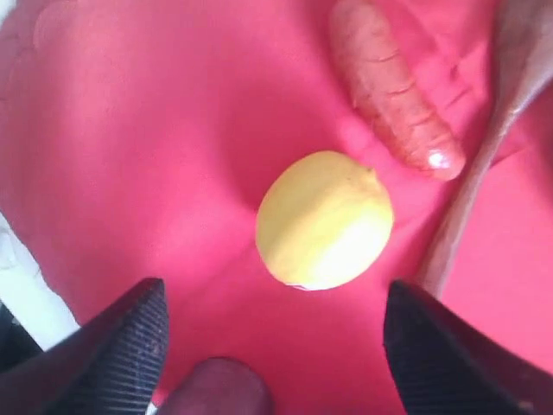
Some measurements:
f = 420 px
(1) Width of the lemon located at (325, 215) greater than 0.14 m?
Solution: No.
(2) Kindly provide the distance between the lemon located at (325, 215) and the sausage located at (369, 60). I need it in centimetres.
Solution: ~7.1 cm.
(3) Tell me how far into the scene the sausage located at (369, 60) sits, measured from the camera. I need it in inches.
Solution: ~7.4 in.
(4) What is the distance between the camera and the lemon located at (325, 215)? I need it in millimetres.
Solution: ~174 mm.
